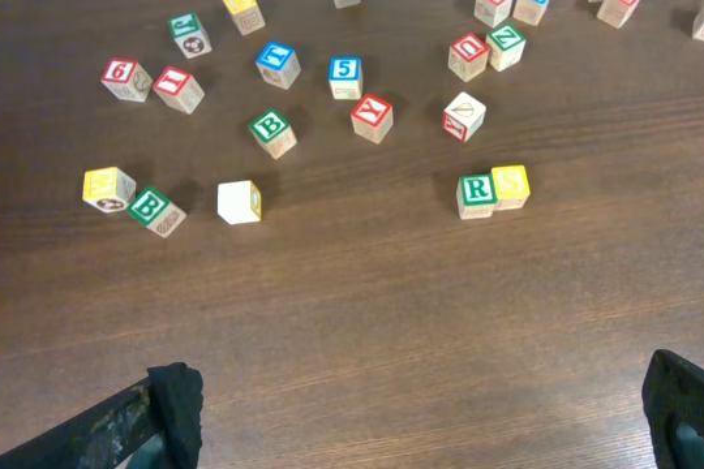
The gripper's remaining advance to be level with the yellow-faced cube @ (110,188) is 29.2 cm.
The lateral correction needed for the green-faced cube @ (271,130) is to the left.
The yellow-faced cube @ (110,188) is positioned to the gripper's left.
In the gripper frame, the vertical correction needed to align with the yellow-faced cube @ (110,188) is 5.9 cm down.
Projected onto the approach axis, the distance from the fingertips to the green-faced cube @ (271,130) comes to 33.4 cm.
